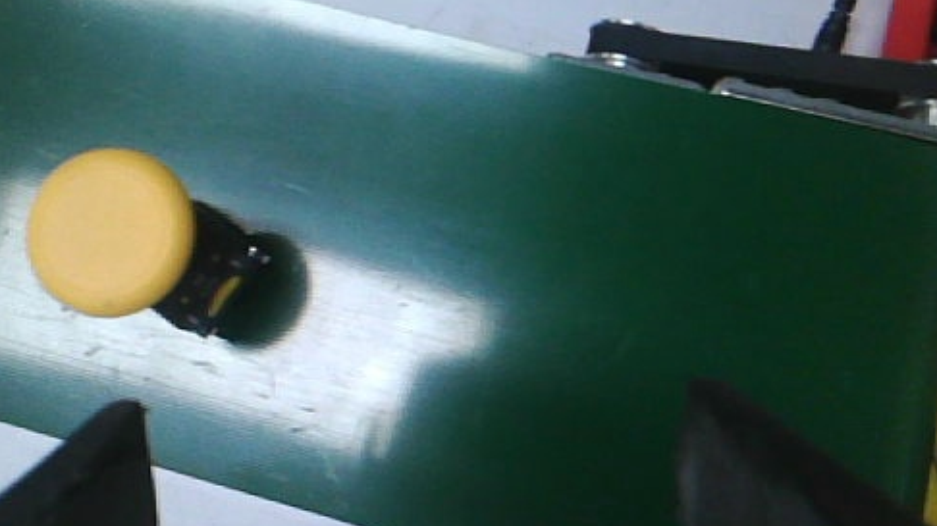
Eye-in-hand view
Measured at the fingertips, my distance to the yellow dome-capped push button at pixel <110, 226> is 0.072 m.
